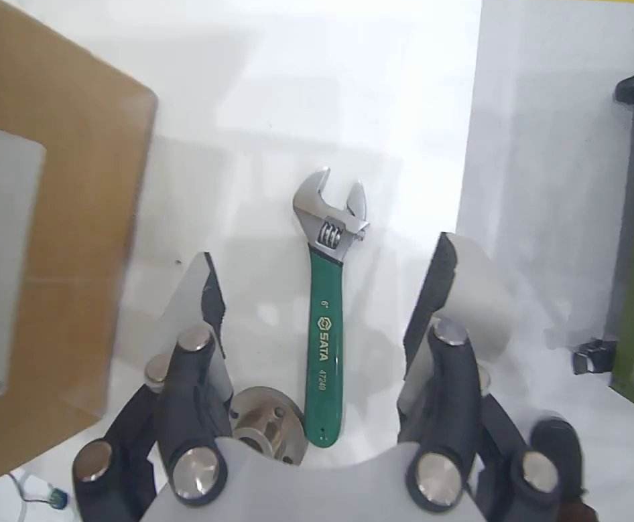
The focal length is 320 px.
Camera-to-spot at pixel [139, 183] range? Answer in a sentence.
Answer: As far as I can tell, the spot at pixel [139, 183] is 21 centimetres from the camera.
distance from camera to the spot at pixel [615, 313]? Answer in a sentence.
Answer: The spot at pixel [615, 313] sits 64 centimetres from the camera.
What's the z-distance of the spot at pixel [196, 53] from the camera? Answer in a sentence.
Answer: Measured from the camera, the spot at pixel [196, 53] is 20 centimetres away.
